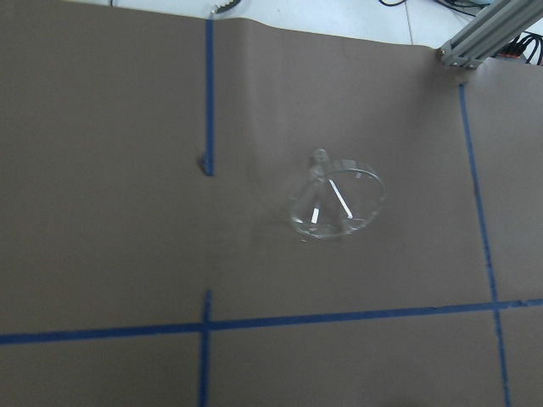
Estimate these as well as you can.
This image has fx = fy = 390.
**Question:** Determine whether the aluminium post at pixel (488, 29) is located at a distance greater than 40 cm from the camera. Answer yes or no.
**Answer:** Yes.

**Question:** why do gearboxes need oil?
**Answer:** Oil cuts friction and wear between the gear teeth and helps carry heat away.

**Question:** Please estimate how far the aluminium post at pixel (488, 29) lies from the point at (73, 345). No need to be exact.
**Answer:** 67 cm.

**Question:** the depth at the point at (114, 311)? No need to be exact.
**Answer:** 42 cm.

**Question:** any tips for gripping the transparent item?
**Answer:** Grip gently, it may be fragile.

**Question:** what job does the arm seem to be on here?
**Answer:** No action is visible, but it may be getting ready to pick up the clear object on the brown surface.

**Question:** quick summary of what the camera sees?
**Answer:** A clear, see-through piece with a rounded outline and a small knob-like end sits on a brown surface marked with blue lines, with a metal profile and some dark cables near the top right.

